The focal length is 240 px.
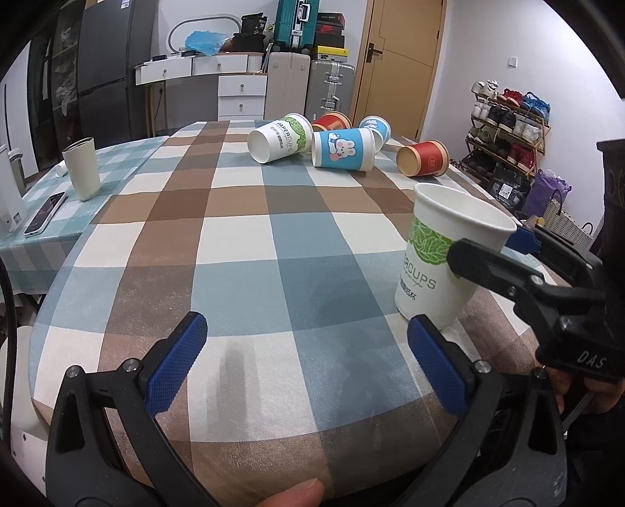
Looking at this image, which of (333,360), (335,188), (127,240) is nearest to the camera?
(333,360)

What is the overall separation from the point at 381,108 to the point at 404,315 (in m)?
2.635

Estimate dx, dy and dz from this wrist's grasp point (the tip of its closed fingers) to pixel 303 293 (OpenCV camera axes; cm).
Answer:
(-0.2, 0.0, 3.9)

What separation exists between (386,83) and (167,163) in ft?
8.287

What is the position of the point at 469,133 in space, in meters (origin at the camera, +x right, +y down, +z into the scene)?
(1.379, -0.944, 1.533)

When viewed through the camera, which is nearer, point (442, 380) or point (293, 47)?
point (442, 380)

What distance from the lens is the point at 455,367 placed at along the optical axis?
6.7cm

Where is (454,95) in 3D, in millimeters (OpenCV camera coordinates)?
(1593, -1608, 1844)

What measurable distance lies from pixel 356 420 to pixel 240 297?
109mm

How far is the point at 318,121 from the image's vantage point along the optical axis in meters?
0.390

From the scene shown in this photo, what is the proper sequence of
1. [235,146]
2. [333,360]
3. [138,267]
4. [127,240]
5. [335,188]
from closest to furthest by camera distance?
[333,360], [138,267], [127,240], [335,188], [235,146]

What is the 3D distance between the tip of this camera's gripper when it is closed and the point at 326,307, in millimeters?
35

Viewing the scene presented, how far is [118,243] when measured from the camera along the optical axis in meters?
0.177

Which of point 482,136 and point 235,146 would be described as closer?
point 235,146

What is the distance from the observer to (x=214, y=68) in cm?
125.1

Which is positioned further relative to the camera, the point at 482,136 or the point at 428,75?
the point at 428,75

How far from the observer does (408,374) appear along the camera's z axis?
0.125 m

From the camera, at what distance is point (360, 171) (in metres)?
0.351

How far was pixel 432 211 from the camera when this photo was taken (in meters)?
0.114

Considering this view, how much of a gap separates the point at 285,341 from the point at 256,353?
2.0 cm

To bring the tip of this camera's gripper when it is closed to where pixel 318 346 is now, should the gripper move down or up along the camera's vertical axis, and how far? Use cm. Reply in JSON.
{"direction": "down", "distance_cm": 2.8}

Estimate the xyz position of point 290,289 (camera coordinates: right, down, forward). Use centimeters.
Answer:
(-1.2, 3.2, 17.0)

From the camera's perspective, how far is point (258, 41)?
4.079ft

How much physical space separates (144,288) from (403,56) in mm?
2852

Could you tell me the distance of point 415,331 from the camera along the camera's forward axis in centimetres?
10.2

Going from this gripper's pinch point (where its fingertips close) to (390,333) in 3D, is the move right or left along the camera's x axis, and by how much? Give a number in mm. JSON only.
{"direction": "right", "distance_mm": 57}

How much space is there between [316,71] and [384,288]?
1.811 metres
